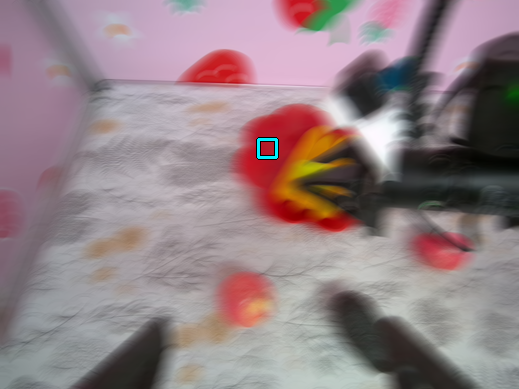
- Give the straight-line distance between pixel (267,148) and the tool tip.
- Something like 352 mm.
